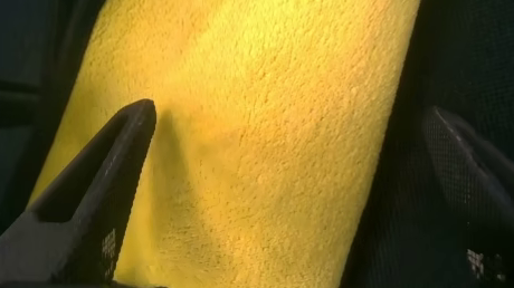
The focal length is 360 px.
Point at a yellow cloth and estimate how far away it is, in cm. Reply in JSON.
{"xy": [251, 32], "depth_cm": 11.5}
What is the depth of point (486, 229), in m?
0.086
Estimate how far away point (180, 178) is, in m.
0.125
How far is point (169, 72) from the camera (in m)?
0.128
